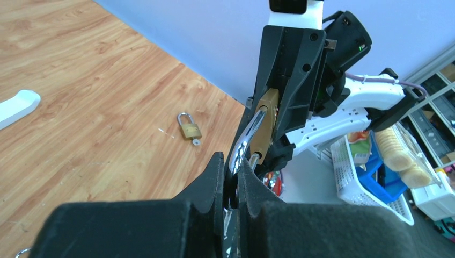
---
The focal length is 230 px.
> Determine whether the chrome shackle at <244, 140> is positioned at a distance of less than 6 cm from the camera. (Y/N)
N
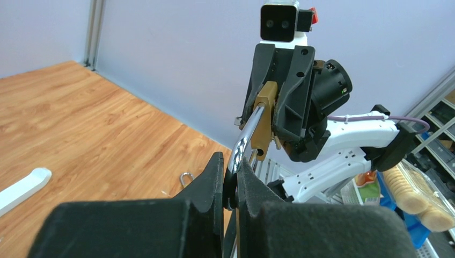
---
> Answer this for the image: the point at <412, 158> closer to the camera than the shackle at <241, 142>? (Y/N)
N
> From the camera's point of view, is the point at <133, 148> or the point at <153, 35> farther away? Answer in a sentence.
Of the point at <153, 35> and the point at <133, 148>, the one farther from the camera is the point at <153, 35>.
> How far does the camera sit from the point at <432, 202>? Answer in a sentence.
The image puts the point at <432, 202> at a depth of 68.1 cm.
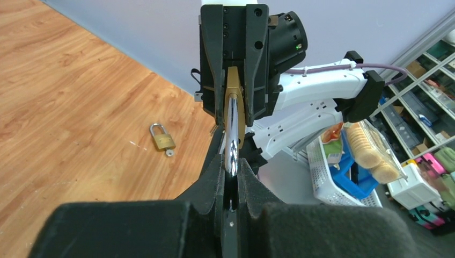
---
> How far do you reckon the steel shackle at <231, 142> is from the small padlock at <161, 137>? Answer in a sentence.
From the steel shackle at <231, 142> to the small padlock at <161, 137> it is 47.8 cm.
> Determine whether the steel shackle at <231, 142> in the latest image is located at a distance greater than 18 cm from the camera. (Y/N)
N
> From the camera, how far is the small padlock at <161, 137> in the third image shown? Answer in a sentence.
The camera is separated from the small padlock at <161, 137> in the third image shown by 57.9 cm.
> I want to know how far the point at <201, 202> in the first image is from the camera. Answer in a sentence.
Along the camera's viewing axis, the point at <201, 202> in the first image is 7.4 cm out.
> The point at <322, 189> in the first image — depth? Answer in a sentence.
In camera coordinates, the point at <322, 189> in the first image has a depth of 76.5 cm.
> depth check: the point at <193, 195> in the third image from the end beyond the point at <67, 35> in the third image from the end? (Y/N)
N
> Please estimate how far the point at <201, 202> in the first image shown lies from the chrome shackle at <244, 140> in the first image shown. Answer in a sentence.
As the crow flies, the point at <201, 202> in the first image shown to the chrome shackle at <244, 140> in the first image shown is 8.0 cm.
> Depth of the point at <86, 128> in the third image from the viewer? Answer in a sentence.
Along the camera's viewing axis, the point at <86, 128> in the third image is 49.7 cm out.
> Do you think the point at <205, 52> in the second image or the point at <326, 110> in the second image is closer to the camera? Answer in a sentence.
When the point at <205, 52> in the second image and the point at <326, 110> in the second image are compared by distance to the camera, the closer is the point at <326, 110> in the second image.
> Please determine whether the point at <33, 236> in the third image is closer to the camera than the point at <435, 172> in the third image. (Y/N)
Y
